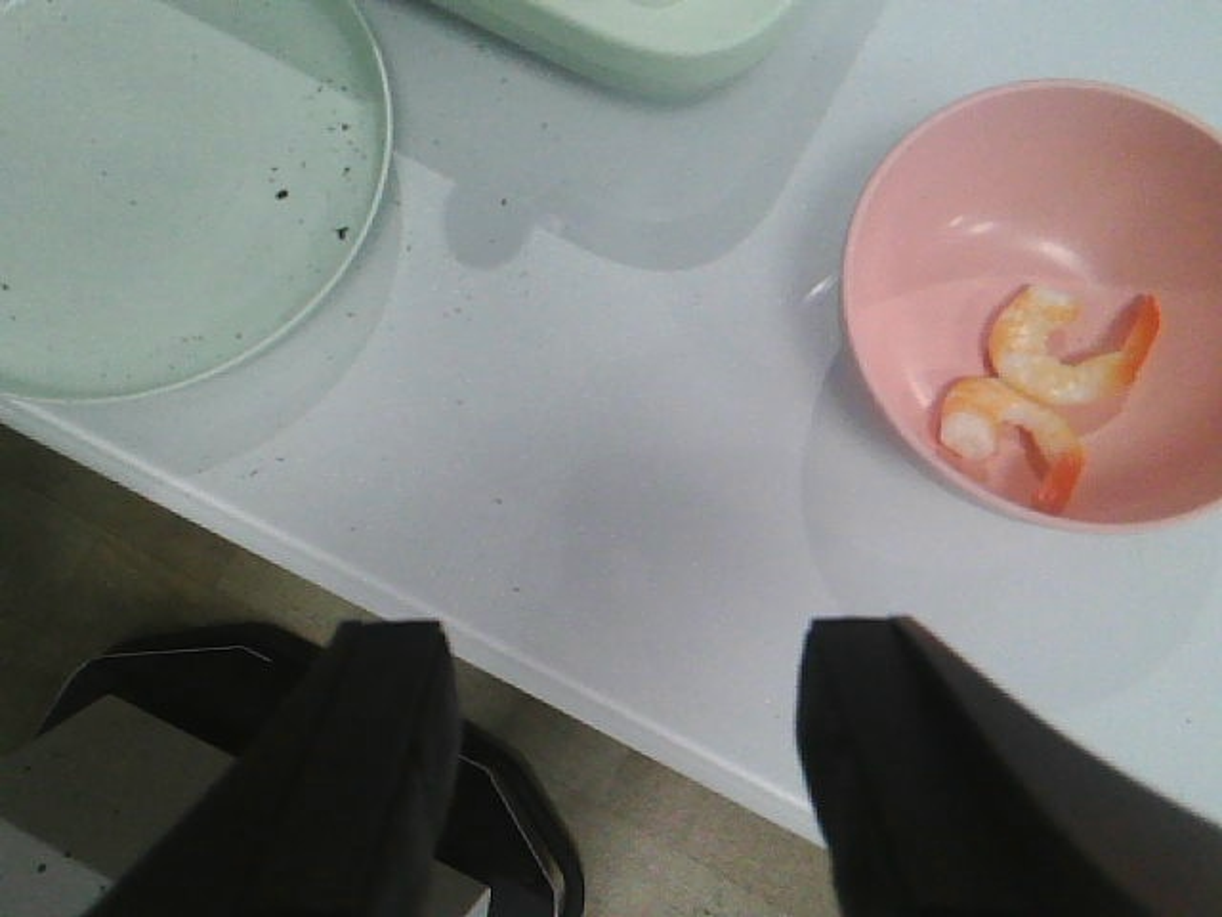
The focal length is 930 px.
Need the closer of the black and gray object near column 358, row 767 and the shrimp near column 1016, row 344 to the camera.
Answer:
The black and gray object
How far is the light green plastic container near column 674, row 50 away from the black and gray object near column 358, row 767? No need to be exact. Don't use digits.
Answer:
Ten inches
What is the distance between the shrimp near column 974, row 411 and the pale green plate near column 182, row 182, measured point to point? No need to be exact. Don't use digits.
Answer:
Eleven inches
